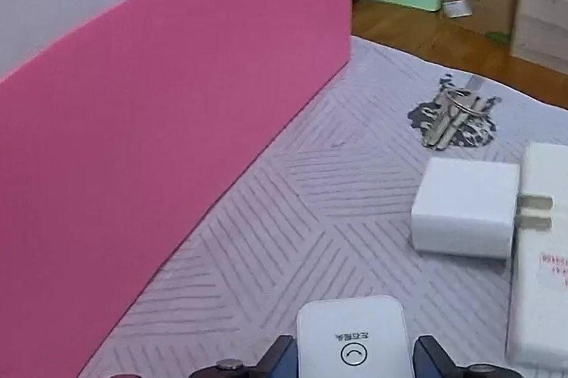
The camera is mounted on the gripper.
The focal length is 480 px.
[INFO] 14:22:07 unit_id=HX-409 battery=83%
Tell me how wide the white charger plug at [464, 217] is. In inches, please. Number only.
1.6
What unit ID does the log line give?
HX-409
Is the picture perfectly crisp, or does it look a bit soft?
The picture looks a bit soft, with fine details slightly blurred.
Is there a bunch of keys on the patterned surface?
Yes, a bunch of keys is lying on the patterned surface.
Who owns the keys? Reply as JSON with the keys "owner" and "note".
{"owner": null, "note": "The photo can't show who owns the keys."}
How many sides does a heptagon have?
A heptagon has seven sides.
